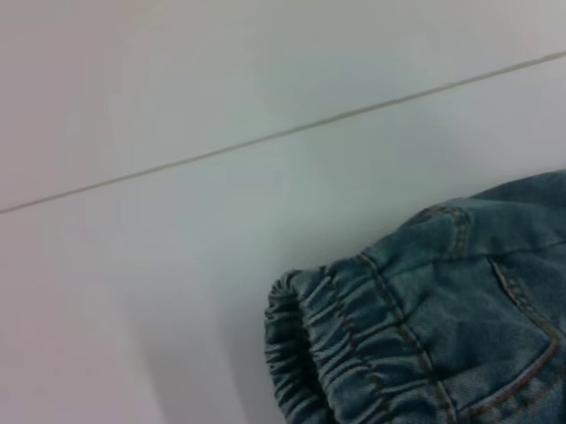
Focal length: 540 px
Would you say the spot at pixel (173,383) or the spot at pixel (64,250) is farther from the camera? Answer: The spot at pixel (64,250)
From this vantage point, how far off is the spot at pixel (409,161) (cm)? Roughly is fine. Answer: 35 cm
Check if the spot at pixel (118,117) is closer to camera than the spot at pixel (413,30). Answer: Yes
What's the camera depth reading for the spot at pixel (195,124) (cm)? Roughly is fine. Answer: 36 cm
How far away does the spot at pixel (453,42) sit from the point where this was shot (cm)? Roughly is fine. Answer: 41 cm
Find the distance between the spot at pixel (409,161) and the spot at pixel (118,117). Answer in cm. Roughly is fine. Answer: 19 cm
